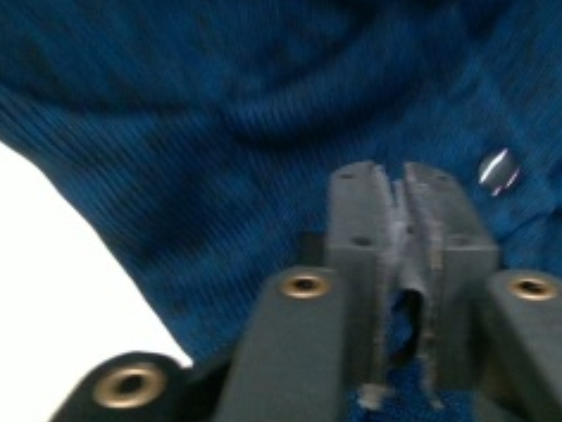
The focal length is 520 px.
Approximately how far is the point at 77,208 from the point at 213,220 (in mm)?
31

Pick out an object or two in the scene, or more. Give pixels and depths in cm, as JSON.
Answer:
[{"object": "garment", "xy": [234, 48], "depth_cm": 14.4}]

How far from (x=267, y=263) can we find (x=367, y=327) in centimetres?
6.0

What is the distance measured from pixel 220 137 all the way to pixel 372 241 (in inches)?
2.64

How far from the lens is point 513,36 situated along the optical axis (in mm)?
160

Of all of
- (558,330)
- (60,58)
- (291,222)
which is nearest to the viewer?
(558,330)

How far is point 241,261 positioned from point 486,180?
78 mm

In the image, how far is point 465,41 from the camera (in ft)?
0.525

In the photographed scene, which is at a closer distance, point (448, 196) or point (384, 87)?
point (448, 196)

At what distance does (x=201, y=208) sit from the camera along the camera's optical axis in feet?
0.440

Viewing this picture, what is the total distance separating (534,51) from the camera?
0.523 feet

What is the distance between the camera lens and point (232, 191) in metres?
0.137

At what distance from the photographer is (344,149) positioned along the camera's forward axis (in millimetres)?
151

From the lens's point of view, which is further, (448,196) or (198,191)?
(198,191)

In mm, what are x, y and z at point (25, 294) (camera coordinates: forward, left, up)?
(152, 69, -22)

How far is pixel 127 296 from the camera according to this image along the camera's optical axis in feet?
0.477

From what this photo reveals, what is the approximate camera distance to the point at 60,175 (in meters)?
0.121

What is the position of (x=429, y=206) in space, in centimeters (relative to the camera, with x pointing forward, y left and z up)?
(8.8, -2.6, 0.1)
